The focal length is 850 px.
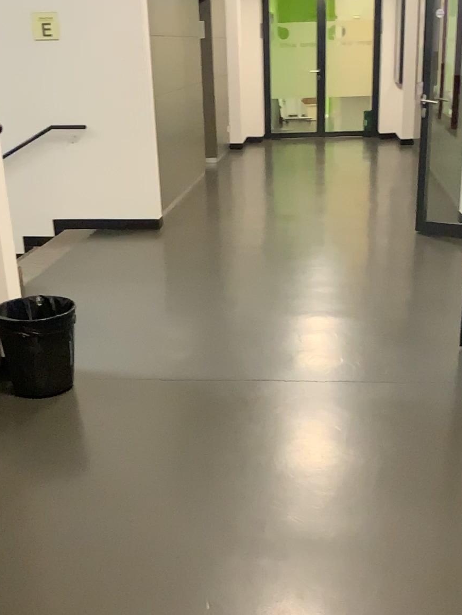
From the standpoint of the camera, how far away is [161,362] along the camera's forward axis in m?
4.29

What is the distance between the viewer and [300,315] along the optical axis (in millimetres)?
4941

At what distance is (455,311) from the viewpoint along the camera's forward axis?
16.0 ft

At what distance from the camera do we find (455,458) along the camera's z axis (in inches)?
125

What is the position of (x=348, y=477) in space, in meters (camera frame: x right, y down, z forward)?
(0.43, 0.63, 3.07)

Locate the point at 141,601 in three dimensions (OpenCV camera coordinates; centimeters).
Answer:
(-26, 85, 241)

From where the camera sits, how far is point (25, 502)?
2.99 m

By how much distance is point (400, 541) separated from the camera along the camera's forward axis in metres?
2.65

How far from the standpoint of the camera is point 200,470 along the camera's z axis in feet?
10.4

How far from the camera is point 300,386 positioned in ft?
12.9

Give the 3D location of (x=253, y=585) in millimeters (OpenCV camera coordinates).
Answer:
(64, 823, 2463)

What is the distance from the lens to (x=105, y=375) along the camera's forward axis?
4156mm
